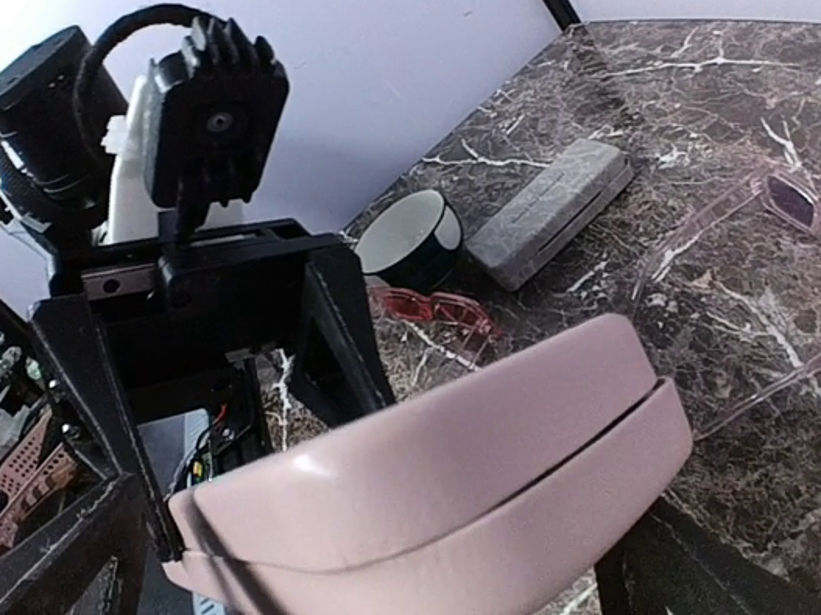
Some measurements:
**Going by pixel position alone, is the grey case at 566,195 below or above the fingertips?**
above

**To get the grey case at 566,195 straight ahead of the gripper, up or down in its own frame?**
down

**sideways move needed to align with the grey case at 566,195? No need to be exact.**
0.17 meters right

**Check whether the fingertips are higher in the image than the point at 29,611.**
yes

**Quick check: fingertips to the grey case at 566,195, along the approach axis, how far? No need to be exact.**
0.35 meters

